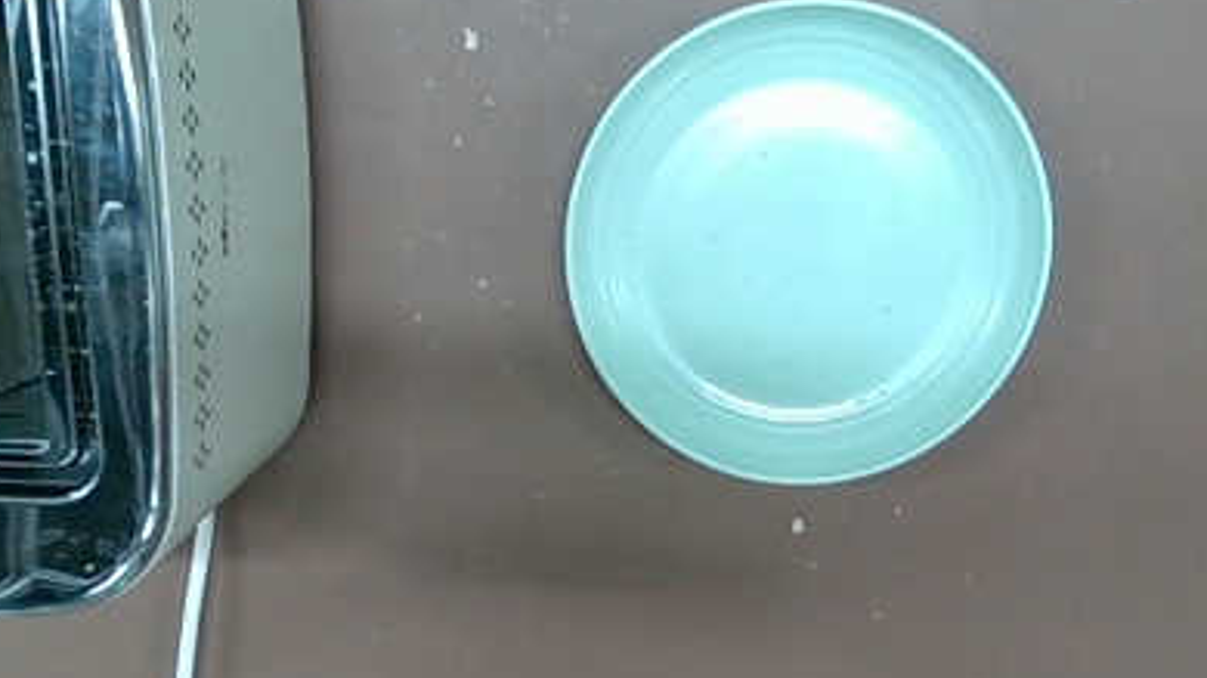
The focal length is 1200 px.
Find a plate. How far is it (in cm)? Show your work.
Pixel: (809, 230)
Opposite edges: (567, 241), (1050, 241)
Size in pixels = 1050 - 567 = 483 px
True size ≈ 19.8 cm
Distance = focal length * true size / size in pixels = 1200 * 19.8 / 483 = 49.2 cm
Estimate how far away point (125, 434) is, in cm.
35.2
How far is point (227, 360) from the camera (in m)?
0.403
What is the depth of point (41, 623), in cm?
56.5
